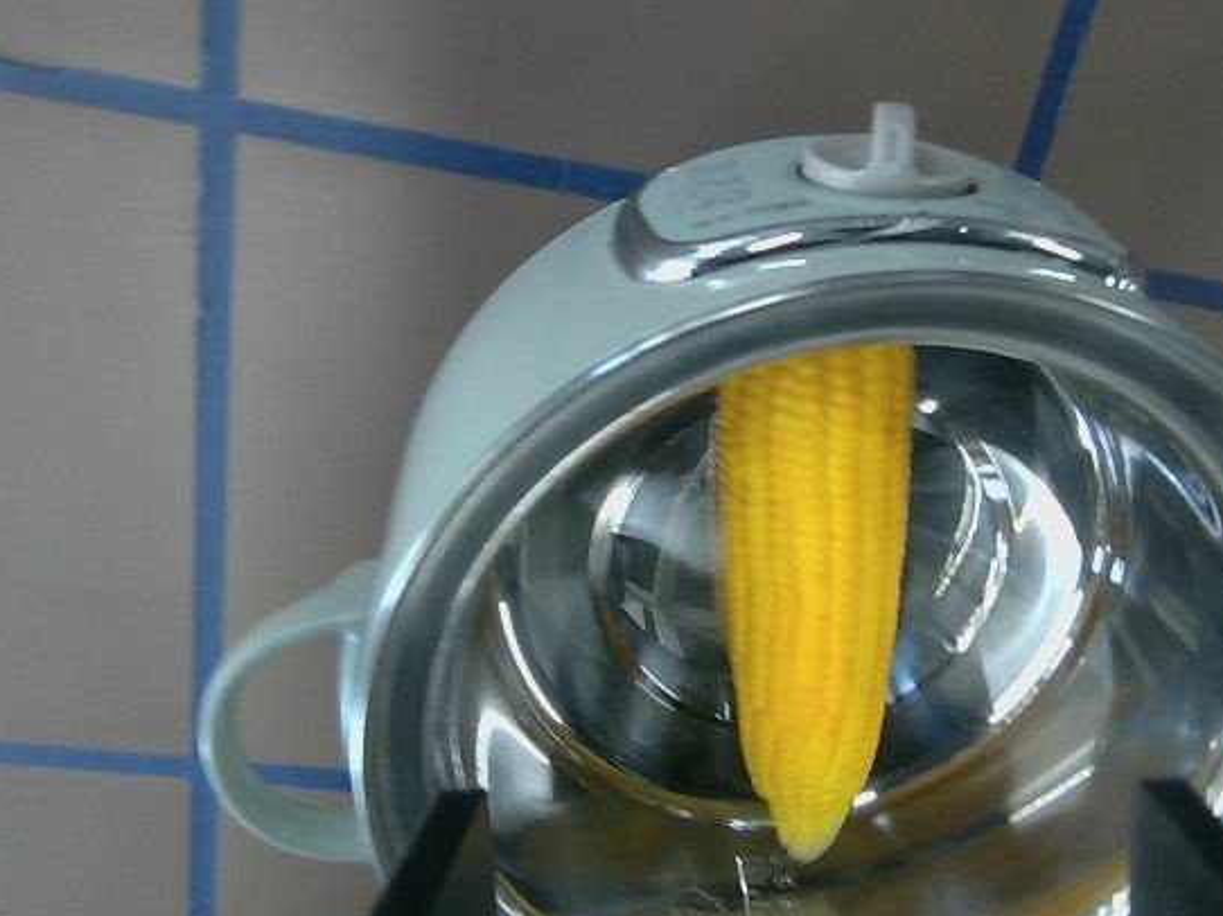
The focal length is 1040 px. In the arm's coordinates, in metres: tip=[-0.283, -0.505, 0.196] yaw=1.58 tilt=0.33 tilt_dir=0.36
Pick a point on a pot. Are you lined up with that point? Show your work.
Pot: pixel (1129, 589)
Spot straight below the gripper: (718, 487)
Error right in the image ~ 0.120 m
Error up in the image ~ -0.045 m
Image right, in the arm's axes = (cos(yaw), sin(yaw)) = (cos(1.58), sin(1.58)) = (-0.009, 1.000)
Image up, in the arm's axes = (-sin(yaw), cos(yaw)) = (-1.000, -0.009)
Move = error right * image right + error up * image up = 0.120 * (-0.009, 1.000) + (-0.045) * (-1.000, -0.009) = (0.044, 0.120) m
Goal = tip + move = (-0.283, -0.505) + (0.044, 0.120) = (-0.239, -0.385) m
Length of the move = sqrt(0.044**2 + 0.120**2) = 0.128 m
Lined up (within 0.02 m)? 0.128 >= 0.02, so no
